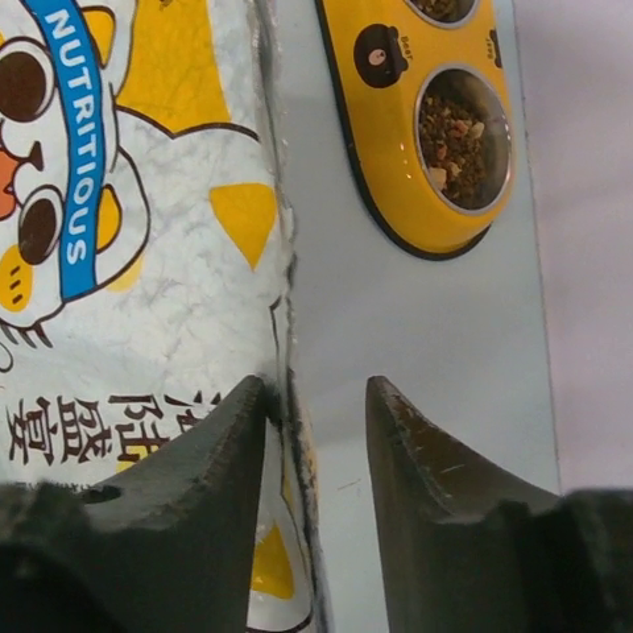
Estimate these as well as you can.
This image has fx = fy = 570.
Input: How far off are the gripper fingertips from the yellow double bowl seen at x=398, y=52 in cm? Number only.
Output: 41.1
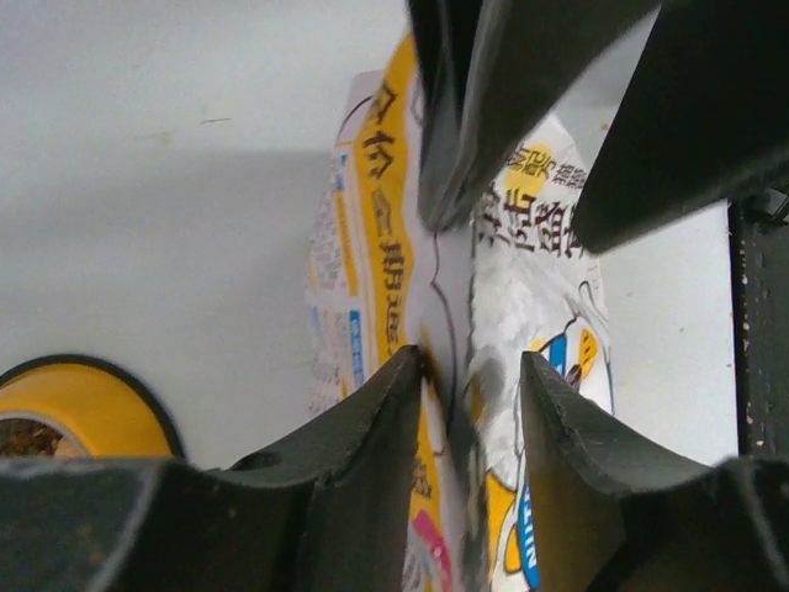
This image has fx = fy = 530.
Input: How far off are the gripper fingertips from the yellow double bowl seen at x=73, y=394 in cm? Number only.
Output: 41.2
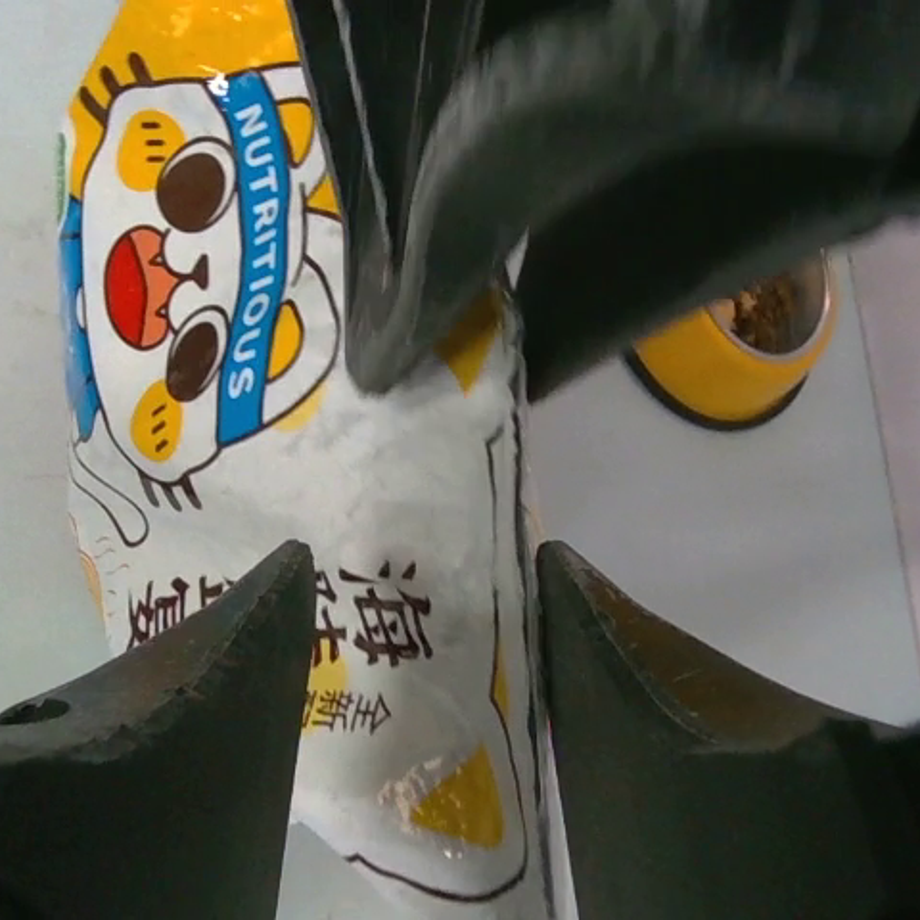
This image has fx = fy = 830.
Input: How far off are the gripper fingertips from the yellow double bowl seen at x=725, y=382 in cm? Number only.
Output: 43.4
